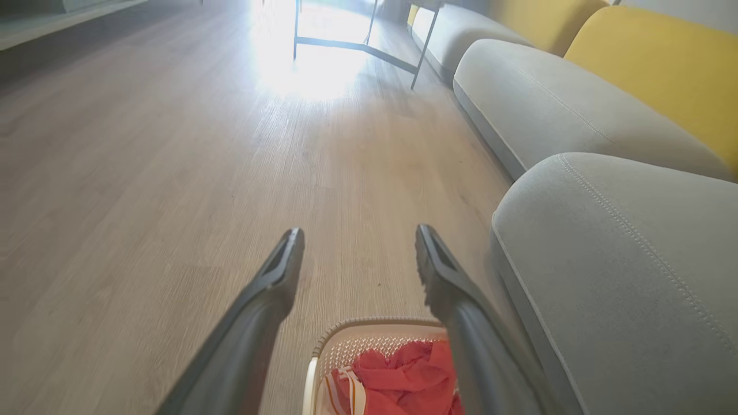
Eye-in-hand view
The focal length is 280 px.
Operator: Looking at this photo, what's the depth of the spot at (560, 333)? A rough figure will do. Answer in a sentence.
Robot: The estimated depth of the spot at (560, 333) from the camera is 48 centimeters.
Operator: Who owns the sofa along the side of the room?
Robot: I can't tell from the photo who owns the sofa.
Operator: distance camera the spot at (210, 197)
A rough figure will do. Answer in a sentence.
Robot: From the lens, the spot at (210, 197) is about 73 centimeters away.
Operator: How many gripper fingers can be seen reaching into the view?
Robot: Two gripper fingers can be seen.
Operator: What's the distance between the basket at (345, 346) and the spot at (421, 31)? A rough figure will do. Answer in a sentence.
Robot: In the real scene, the basket at (345, 346) and the spot at (421, 31) are separated by 236 centimeters, point to point.
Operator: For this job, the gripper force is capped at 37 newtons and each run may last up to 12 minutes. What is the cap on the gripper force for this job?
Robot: The gripper force is capped at 37 newtons.
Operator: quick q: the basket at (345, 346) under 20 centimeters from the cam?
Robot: Nope
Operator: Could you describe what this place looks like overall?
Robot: It looks like a living space with a light wood-look floor and a grey sofa with yellow back cushions along the right. Bright light reflects off the floor near a thin-legged piece of furniture in the background. In the foreground, a gripper hovers over a pale basket with red fabric in it.
